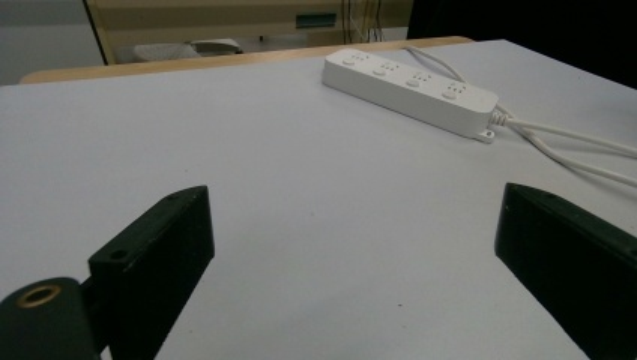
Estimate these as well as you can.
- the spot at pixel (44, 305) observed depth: 2.2 inches
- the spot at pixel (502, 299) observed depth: 7.7 inches
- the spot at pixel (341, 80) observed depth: 15.5 inches
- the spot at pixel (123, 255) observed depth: 2.5 inches
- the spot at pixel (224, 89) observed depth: 15.0 inches
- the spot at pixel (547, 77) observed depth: 20.1 inches
